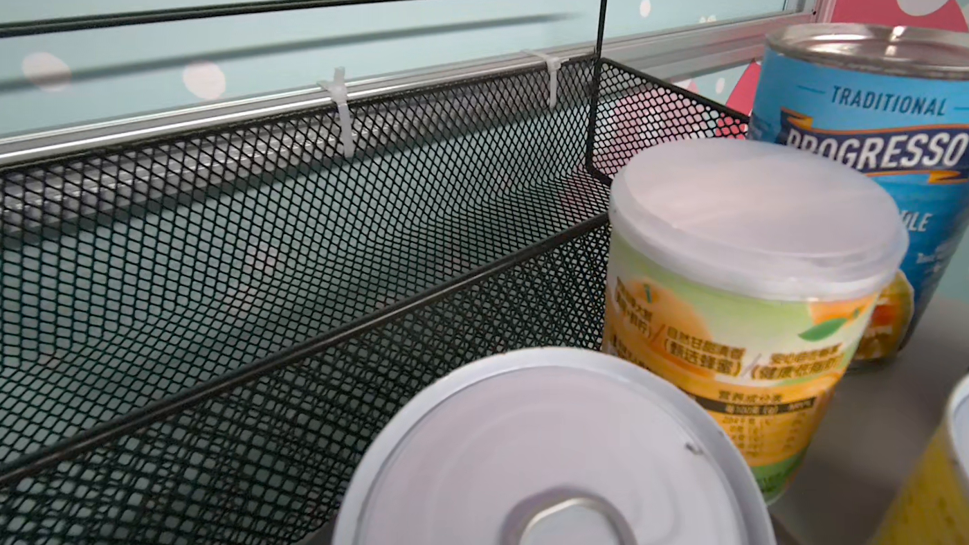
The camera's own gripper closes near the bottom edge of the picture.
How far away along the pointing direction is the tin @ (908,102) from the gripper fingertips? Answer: 3.2 inches.
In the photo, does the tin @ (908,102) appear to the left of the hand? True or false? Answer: False.
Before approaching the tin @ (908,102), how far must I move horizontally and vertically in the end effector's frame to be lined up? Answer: Right 4.3 inches / up 2.7 inches.
